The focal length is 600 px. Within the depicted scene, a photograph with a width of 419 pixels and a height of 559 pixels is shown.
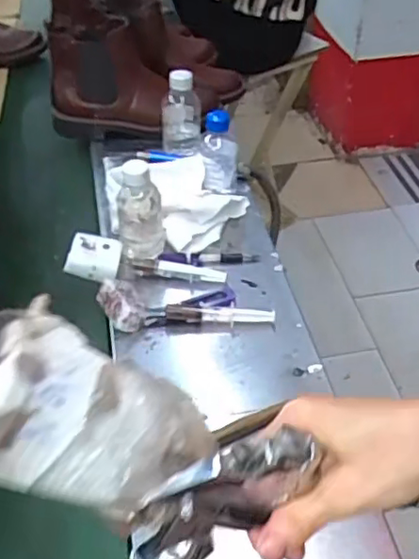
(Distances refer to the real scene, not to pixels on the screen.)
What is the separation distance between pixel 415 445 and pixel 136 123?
0.84 m

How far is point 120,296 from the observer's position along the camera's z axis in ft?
2.31

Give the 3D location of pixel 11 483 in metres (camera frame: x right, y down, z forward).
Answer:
(-0.097, 0.100, 0.295)

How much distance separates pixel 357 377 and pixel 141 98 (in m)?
1.01

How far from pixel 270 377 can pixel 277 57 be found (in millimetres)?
1303

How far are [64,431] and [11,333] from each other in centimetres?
5.4

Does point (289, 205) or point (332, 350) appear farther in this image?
point (289, 205)

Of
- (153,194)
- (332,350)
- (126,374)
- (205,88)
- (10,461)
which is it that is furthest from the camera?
(332,350)

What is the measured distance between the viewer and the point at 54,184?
944mm

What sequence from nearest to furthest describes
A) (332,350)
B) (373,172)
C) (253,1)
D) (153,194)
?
(153,194)
(253,1)
(332,350)
(373,172)

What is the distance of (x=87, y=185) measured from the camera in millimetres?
935

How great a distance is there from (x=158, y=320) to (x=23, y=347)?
43.7 cm

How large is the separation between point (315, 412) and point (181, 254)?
20.07 inches

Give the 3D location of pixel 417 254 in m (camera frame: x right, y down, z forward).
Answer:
(0.702, -0.082, 2.025)

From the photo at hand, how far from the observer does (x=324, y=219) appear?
2130 mm

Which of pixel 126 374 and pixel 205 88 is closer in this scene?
pixel 126 374

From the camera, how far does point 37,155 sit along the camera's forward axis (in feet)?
3.48

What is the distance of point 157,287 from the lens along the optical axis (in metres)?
0.78

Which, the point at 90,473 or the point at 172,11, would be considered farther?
the point at 172,11

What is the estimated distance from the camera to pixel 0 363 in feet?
0.93

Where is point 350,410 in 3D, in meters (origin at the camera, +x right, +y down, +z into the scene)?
(0.071, 0.066, 0.300)

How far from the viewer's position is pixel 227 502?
30.6 centimetres

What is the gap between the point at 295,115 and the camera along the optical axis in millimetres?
2746
